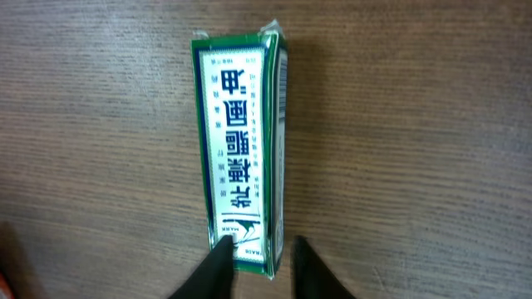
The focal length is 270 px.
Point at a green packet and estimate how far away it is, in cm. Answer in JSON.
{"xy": [238, 61], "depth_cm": 8.9}
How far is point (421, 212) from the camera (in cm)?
11.9
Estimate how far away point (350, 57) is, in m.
0.110
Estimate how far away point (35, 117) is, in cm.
14.8
